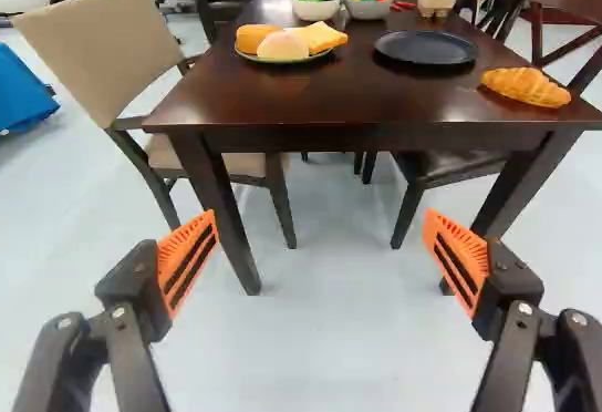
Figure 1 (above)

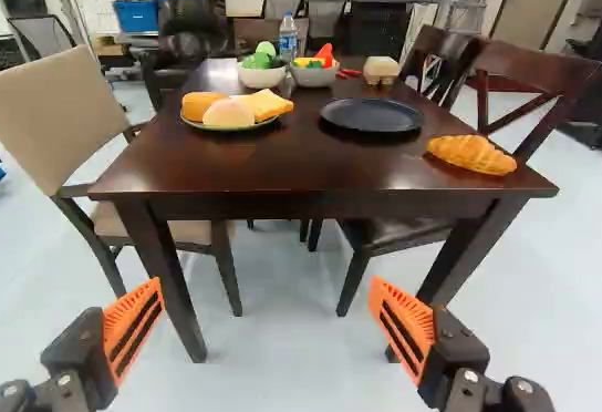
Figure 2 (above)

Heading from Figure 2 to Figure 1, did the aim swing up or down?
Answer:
down
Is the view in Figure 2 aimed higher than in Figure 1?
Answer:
yes
